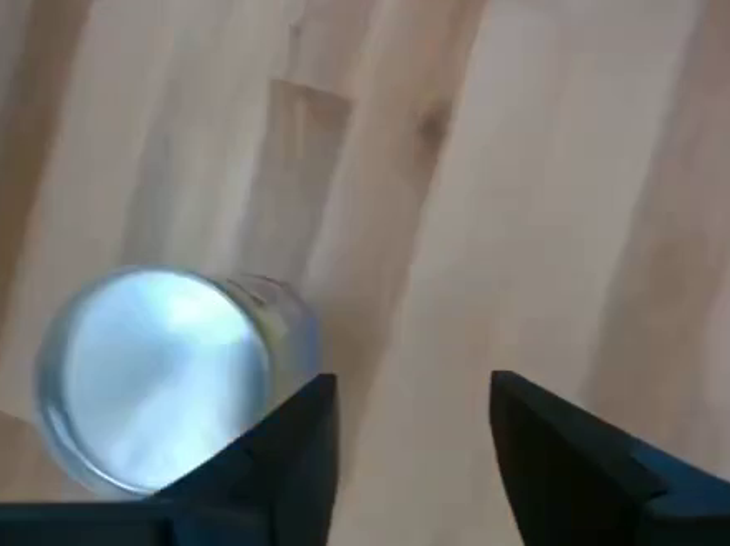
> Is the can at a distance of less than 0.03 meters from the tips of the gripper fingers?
no
